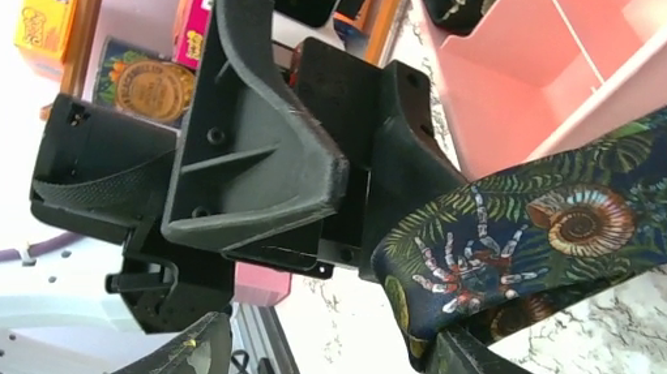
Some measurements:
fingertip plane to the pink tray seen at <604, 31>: 5.7in
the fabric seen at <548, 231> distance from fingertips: 2.6in
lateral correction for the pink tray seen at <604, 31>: Right
